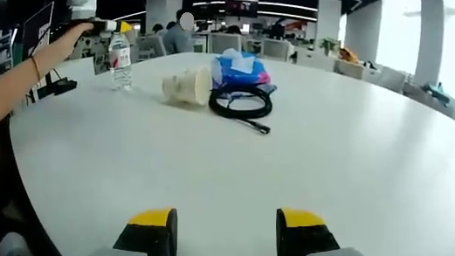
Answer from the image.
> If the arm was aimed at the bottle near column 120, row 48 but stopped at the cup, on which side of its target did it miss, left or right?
right
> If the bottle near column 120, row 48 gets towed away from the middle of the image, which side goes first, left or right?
left
